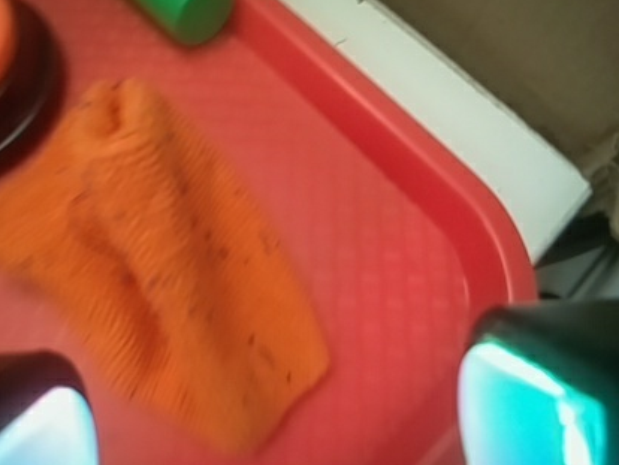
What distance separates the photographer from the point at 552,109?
197 millimetres

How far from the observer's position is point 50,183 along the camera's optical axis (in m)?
0.14

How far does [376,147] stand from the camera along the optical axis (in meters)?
0.18

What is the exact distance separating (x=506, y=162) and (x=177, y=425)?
15.3 cm

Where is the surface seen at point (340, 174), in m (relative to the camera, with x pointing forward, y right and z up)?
(0.186, 0.012, 0.022)

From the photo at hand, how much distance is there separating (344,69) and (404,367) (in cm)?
10.6

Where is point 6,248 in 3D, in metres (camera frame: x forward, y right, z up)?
(0.134, -0.086, -0.005)

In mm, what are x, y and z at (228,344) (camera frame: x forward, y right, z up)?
(133, -22, -30)

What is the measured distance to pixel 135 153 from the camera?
0.321 feet

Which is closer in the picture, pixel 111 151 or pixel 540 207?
pixel 111 151

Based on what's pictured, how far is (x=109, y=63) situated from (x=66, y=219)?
0.276 ft

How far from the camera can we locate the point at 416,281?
0.583ft

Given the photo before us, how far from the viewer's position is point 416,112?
0.641 feet

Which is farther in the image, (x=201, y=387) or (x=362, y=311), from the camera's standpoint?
(x=362, y=311)

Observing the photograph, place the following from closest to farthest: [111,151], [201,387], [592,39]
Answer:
[111,151] → [201,387] → [592,39]

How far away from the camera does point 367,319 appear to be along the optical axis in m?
0.17

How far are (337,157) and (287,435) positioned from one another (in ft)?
0.33

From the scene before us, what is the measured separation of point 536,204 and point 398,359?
81 mm

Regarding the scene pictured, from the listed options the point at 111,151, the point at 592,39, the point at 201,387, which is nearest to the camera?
the point at 111,151

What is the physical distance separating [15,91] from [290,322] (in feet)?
0.41

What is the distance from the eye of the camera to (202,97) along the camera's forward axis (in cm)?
18.9

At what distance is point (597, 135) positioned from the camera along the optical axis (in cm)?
19.0

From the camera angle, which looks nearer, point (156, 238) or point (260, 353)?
point (156, 238)
